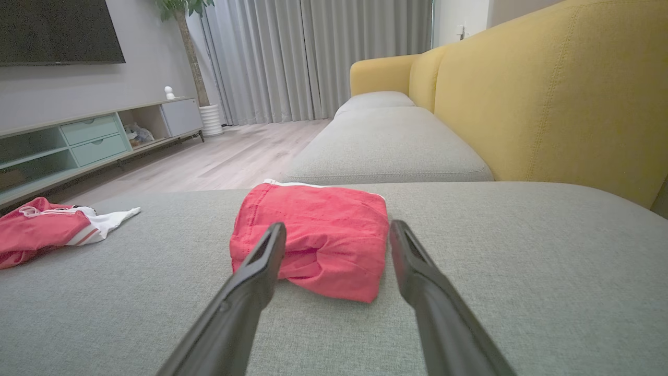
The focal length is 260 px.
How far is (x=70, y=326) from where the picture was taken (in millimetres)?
239

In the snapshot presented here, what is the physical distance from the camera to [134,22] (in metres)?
2.417

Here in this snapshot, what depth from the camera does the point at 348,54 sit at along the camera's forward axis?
3.276 m

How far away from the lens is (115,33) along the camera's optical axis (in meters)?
2.142

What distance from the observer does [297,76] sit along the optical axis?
11.394 ft

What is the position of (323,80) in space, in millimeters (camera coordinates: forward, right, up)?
(3455, -151, 1731)

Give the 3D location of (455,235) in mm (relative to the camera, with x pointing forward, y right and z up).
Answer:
(300, 141, -31)

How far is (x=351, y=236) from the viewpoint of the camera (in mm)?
236

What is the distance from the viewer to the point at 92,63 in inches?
78.88

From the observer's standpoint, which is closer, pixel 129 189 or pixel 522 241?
pixel 522 241

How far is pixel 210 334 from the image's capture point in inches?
2.51

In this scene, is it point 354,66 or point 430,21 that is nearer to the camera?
point 354,66

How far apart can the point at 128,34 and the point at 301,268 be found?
132.25 inches

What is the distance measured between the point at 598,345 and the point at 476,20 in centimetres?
207.9

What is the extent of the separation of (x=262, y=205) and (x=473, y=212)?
27.3 centimetres

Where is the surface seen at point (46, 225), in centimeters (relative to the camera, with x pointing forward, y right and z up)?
(33.8, -40.0, -2.3)

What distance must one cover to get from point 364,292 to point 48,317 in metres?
0.326

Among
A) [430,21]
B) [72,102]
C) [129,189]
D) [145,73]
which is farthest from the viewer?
[430,21]

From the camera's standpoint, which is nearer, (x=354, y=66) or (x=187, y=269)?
(x=187, y=269)

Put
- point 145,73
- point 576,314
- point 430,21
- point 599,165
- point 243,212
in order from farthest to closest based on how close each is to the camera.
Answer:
point 430,21 > point 145,73 > point 599,165 > point 243,212 > point 576,314

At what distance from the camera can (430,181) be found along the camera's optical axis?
24.54 inches

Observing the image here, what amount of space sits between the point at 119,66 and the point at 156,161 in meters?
0.924

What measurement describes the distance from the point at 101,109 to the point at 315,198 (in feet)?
9.348
